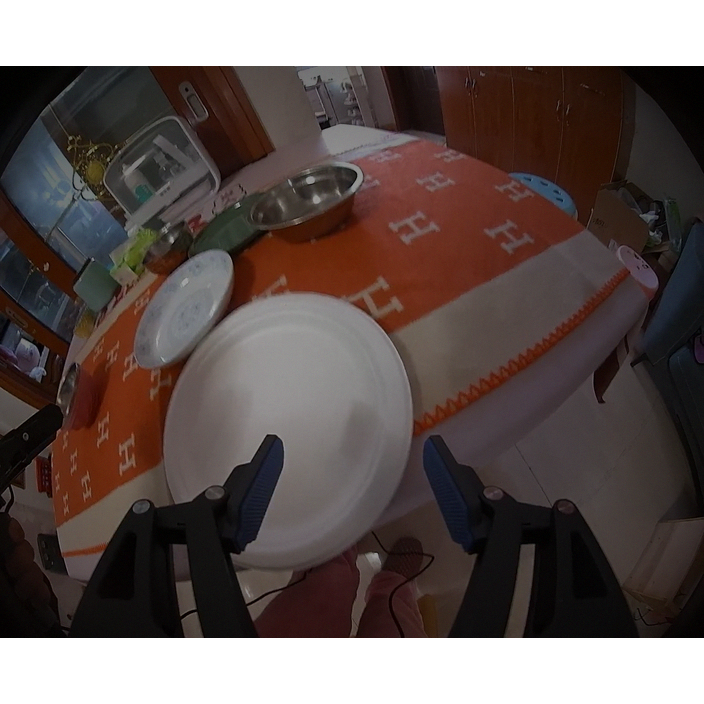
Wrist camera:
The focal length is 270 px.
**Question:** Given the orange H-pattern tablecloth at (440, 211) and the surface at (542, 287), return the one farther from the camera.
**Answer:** The orange H-pattern tablecloth at (440, 211).

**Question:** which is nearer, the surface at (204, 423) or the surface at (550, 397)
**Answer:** The surface at (550, 397).

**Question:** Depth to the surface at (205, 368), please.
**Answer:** 235 millimetres.

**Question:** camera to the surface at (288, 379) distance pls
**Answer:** 213 millimetres.

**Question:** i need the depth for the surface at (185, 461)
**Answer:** 200 millimetres.

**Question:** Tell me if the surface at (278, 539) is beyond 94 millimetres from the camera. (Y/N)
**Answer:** Y.

